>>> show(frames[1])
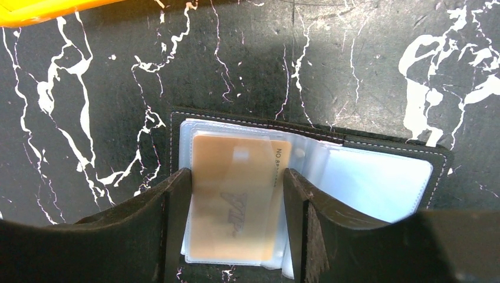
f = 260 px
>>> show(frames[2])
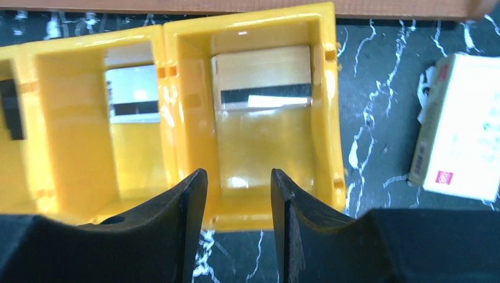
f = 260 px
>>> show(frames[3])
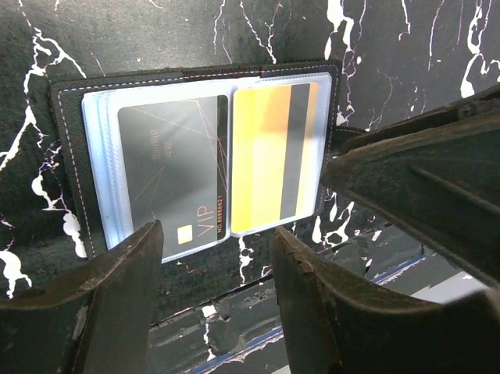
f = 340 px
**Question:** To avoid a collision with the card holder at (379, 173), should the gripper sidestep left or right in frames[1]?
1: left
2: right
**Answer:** 1: left

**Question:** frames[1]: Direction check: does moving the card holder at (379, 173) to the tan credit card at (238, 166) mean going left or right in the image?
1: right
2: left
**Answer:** 2: left

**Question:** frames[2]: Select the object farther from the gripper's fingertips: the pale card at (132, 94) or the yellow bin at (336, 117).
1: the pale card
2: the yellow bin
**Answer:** 1: the pale card

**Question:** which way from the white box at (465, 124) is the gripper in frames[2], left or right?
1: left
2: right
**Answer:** 1: left

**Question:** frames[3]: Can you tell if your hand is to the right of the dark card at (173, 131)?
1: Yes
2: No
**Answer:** 1: Yes

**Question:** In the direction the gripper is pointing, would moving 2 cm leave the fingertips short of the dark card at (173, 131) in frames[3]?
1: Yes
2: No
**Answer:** 1: Yes

